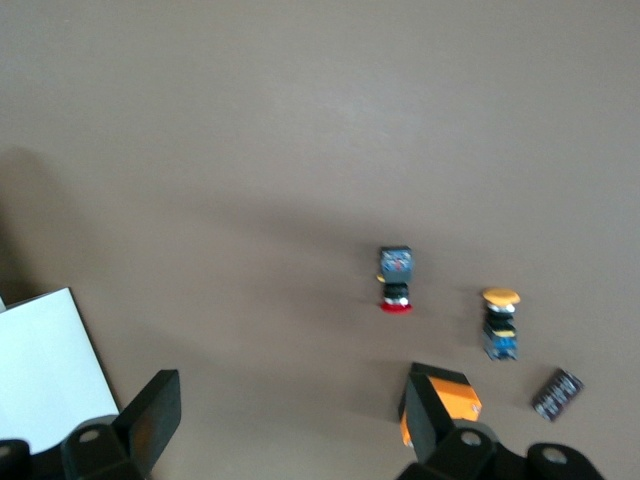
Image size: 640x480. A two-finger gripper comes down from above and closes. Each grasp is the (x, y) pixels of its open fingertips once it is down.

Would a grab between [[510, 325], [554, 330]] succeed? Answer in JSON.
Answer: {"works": false, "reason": "finger_hits_object"}

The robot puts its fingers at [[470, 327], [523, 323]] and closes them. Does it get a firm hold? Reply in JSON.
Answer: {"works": true}

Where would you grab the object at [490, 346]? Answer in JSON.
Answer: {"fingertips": [[477, 323], [517, 321]]}

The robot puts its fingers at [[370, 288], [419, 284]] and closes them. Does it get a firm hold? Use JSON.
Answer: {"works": true}

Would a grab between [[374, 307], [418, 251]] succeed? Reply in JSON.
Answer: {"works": true}

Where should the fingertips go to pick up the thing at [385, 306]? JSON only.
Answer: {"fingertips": [[369, 277], [417, 277]]}

